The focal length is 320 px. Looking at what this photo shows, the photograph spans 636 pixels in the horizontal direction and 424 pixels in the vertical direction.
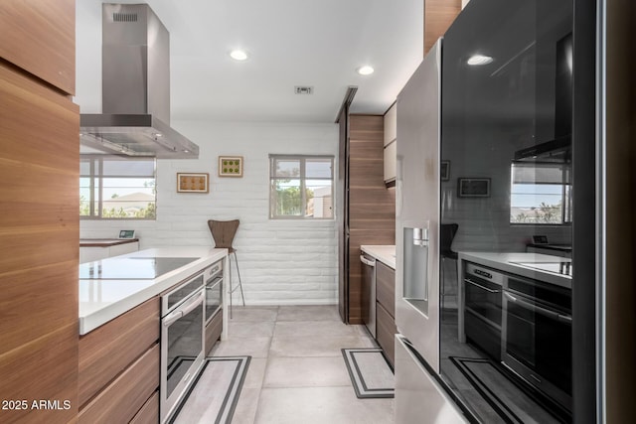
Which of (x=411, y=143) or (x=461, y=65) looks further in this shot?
(x=411, y=143)

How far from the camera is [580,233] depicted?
0.42 metres

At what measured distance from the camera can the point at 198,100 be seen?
3461 millimetres

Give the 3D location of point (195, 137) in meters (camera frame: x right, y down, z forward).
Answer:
(-1.62, -0.98, 4.25)

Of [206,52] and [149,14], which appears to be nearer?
[149,14]

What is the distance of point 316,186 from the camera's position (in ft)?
14.6

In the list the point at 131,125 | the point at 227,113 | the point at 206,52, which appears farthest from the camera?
the point at 227,113

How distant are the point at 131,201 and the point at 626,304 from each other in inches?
190

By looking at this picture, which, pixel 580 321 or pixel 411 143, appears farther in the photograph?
pixel 411 143

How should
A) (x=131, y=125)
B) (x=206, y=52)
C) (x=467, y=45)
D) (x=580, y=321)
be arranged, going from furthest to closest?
1. (x=206, y=52)
2. (x=131, y=125)
3. (x=467, y=45)
4. (x=580, y=321)

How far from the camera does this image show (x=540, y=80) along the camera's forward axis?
0.48 m

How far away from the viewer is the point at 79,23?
2014 millimetres

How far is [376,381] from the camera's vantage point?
2.33m

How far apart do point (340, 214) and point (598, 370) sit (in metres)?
3.38

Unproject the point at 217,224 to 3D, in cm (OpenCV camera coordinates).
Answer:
(-130, 17, 416)

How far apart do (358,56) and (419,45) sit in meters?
0.45

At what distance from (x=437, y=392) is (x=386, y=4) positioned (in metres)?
1.93

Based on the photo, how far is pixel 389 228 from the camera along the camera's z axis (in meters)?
3.64

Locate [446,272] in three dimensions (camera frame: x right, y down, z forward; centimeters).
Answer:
(32, 15, 80)

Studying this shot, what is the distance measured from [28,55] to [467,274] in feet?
3.54

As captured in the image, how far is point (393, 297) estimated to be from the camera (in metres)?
2.40

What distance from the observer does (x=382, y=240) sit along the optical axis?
3.64 metres

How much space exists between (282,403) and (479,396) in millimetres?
1696
